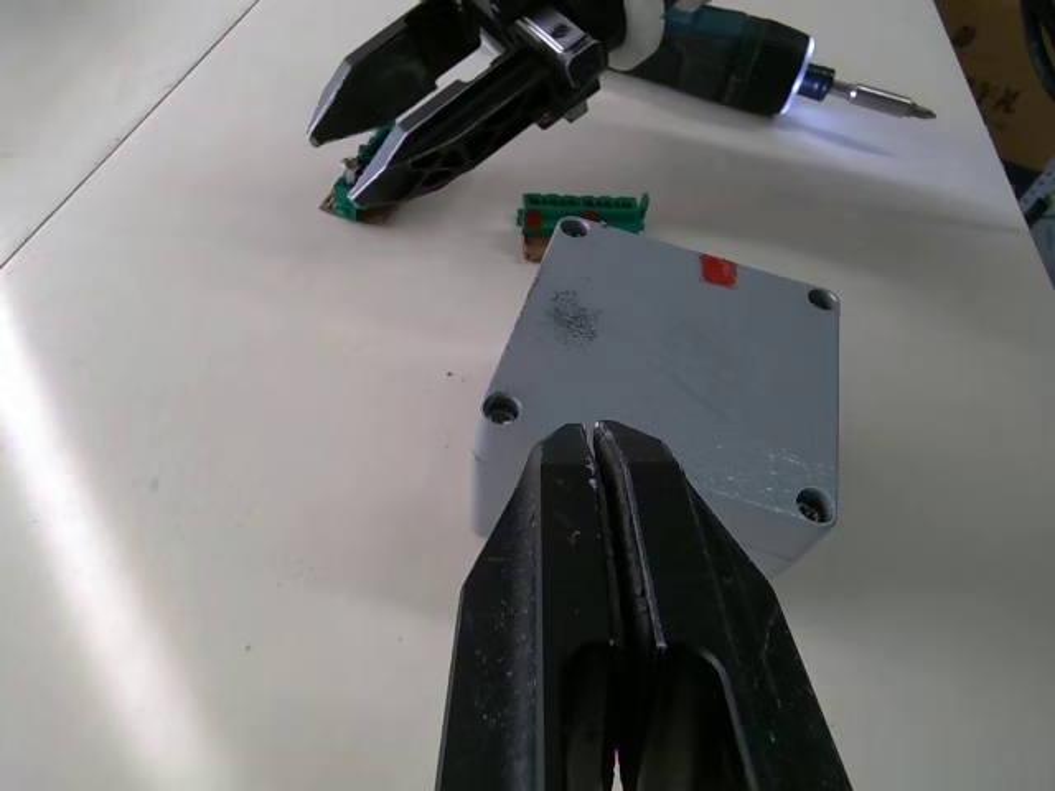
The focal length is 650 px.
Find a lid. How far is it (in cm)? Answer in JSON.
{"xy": [693, 371], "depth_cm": 15.1}
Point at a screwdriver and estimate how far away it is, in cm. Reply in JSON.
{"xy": [726, 63], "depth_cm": 29.5}
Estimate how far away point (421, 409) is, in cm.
20.3
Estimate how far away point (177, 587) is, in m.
0.17
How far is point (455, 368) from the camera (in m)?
0.21
